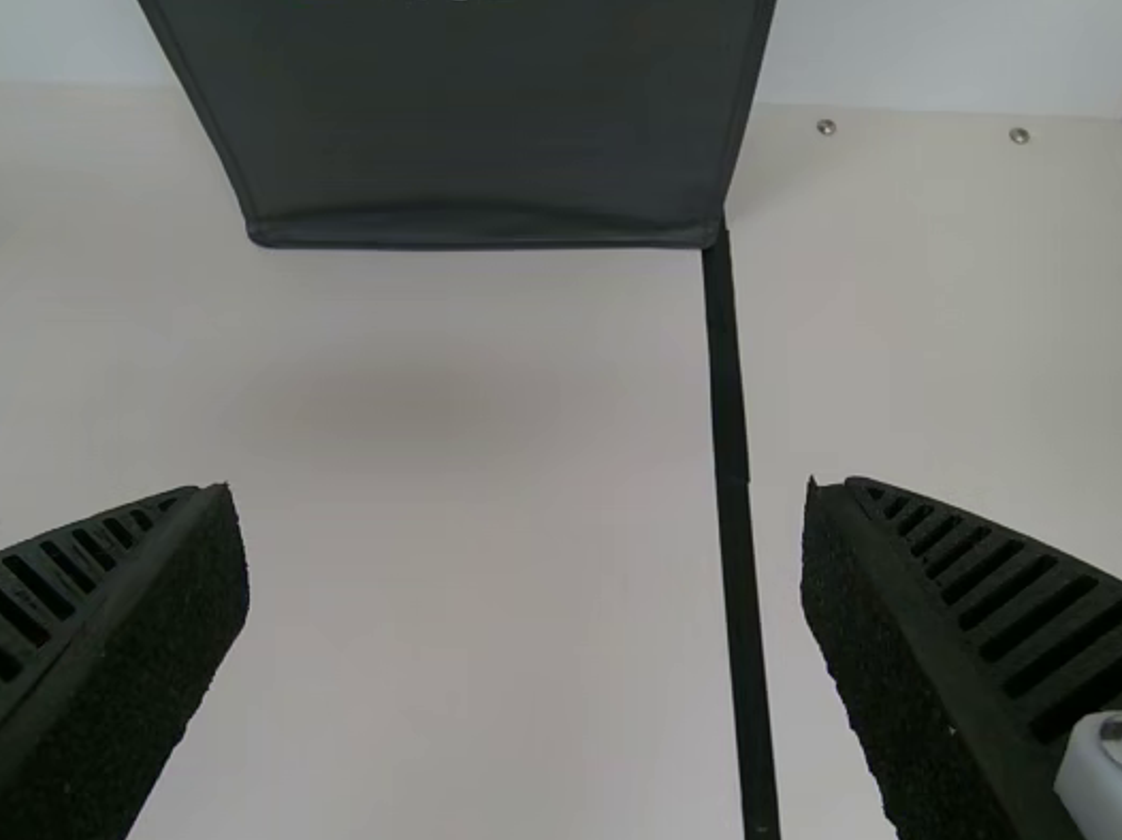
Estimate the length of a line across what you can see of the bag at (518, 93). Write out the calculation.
Actual size ≈ 28.9 cm
Edges: (188, 93), (751, 93)
Size in the image = 751 - 188 = 563 px
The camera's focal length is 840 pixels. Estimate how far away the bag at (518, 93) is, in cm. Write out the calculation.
Depth = focal length · actual size / size in the image = 840 · 28.9 / 563 = 43.1 cm
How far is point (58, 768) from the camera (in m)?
0.072
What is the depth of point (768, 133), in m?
0.584
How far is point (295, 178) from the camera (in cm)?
47.8
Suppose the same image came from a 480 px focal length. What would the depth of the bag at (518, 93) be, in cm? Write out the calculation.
Depth = focal length · actual size / size in the image = 480 · 28.9 / 563 = 24.6 cm
